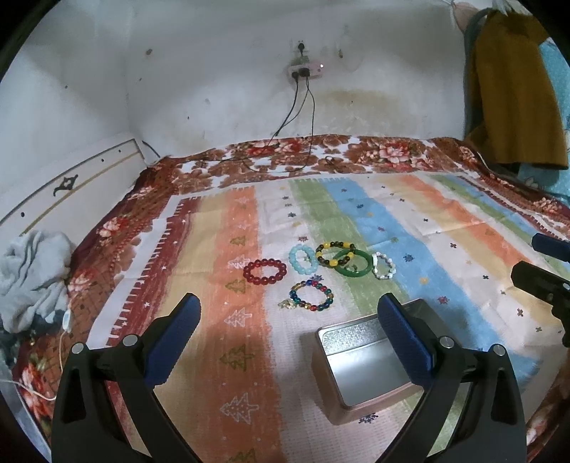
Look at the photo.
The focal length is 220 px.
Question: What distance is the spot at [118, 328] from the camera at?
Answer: approximately 255 millimetres

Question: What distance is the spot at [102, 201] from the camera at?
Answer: approximately 644 millimetres

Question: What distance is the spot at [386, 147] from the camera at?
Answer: approximately 969 millimetres

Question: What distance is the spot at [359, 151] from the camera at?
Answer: approximately 974 millimetres

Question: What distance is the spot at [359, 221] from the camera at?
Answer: approximately 512 millimetres

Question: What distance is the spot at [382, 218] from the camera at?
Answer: approximately 517 millimetres

